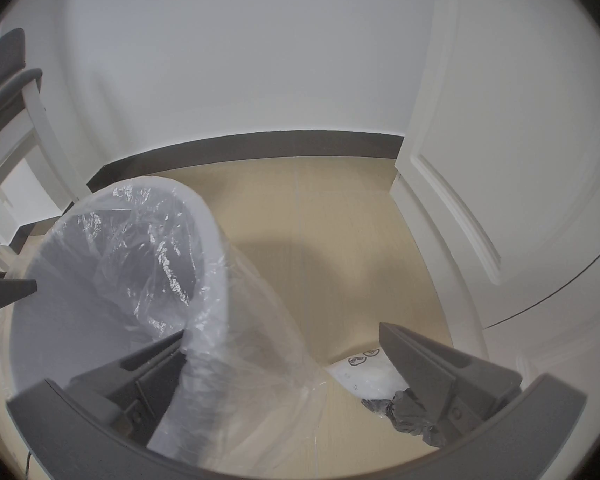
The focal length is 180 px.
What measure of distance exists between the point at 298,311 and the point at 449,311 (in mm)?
281

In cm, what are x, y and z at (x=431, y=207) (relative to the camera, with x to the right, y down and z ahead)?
(25.3, -6.2, 30.0)

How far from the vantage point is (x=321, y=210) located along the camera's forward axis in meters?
0.435

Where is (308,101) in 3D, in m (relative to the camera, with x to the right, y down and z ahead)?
(0.027, -0.406, 0.450)

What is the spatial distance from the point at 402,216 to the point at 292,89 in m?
0.463

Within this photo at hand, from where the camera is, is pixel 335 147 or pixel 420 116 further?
pixel 335 147

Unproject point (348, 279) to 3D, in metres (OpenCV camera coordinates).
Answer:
(0.091, 0.073, 0.330)

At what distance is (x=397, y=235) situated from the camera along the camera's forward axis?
15.47 inches

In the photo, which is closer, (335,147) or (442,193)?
(442,193)

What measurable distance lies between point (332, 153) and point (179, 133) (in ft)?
1.739

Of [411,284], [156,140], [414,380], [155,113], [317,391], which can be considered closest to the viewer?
[414,380]

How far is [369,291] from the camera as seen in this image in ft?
1.032

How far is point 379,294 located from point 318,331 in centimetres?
13.0

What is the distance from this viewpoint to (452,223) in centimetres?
25.0

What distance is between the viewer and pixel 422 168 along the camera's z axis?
0.315 metres

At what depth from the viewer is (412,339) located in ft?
0.219

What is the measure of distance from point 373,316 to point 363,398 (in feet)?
0.451

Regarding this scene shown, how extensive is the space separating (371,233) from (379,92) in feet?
1.430

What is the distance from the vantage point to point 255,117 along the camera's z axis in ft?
1.562

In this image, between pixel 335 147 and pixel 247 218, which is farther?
pixel 335 147

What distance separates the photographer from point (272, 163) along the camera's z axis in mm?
565

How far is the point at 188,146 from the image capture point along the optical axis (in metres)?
0.511

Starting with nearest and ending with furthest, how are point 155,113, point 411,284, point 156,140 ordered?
point 411,284 → point 155,113 → point 156,140
